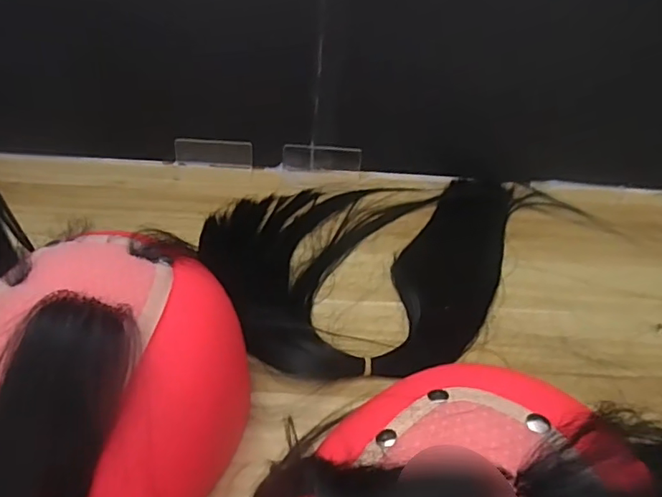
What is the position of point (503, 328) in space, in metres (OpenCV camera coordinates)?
(0.131, 0.062, 0.441)

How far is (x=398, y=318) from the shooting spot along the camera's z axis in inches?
17.09

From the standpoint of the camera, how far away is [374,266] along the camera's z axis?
0.480m

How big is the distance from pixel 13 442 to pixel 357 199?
1.279 feet

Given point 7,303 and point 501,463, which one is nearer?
point 501,463

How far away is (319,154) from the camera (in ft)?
1.873

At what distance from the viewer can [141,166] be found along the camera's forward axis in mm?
565

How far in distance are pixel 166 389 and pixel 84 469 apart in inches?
1.94

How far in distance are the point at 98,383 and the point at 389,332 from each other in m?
0.235

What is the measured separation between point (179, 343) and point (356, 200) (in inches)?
12.17

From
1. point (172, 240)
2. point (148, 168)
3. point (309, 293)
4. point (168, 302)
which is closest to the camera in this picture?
point (168, 302)

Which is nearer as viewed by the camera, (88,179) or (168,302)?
(168,302)

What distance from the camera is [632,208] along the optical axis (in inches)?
22.93

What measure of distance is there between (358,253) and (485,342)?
5.12 inches

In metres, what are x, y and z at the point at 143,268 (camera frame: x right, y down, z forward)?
(-0.103, 0.011, 0.288)

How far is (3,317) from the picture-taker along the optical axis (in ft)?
0.822

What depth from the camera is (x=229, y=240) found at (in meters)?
0.488

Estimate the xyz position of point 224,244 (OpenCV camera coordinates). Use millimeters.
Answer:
(-97, -3, 481)

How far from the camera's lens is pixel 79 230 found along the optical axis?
303mm

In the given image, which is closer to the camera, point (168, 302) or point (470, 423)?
point (470, 423)

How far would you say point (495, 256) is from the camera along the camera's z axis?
511 millimetres

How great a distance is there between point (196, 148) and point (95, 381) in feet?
1.189

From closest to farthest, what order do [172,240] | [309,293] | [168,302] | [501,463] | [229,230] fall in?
[501,463] → [168,302] → [172,240] → [309,293] → [229,230]
